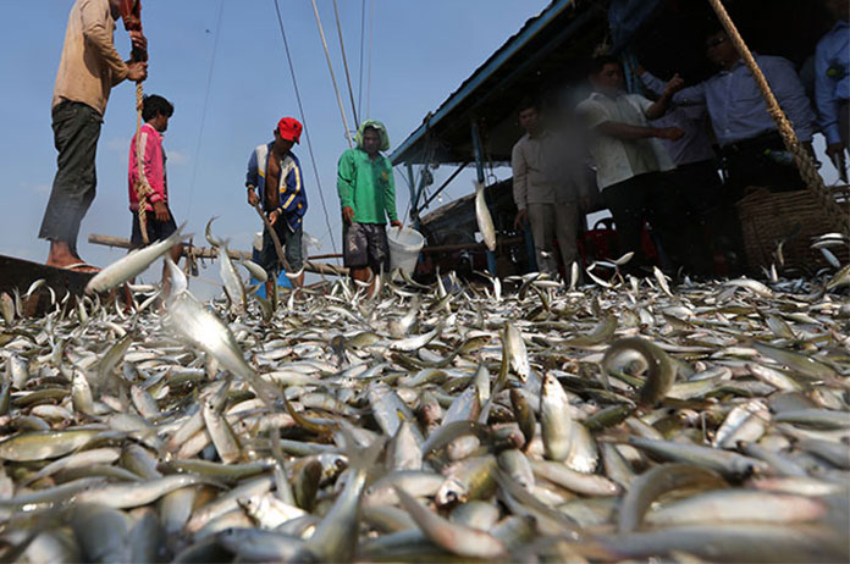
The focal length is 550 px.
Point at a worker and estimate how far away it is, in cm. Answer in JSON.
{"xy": [633, 161], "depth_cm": 355.0}
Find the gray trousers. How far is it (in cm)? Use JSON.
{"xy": [72, 171], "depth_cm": 317.7}
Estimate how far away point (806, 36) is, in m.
3.922
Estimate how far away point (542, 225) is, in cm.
433.7
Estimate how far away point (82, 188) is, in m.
3.208
